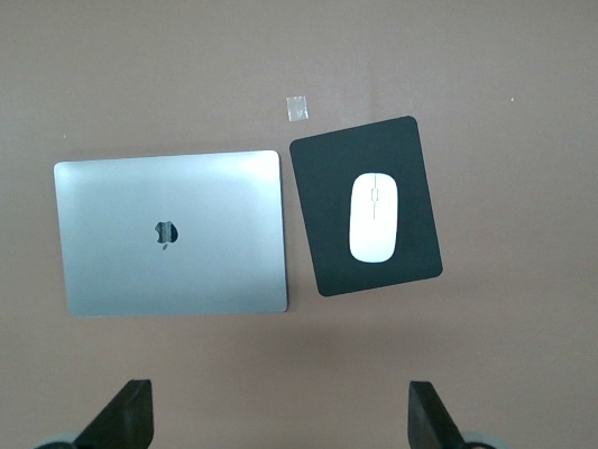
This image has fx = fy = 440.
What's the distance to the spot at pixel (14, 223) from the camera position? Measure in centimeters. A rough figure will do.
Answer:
61
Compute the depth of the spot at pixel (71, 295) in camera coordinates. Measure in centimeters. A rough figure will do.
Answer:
60
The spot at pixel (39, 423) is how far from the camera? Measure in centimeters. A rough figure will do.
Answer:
64
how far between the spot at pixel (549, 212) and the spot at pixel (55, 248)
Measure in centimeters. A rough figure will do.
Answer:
66
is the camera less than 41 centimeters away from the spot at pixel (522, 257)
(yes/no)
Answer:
no
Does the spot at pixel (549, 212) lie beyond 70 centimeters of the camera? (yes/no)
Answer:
no
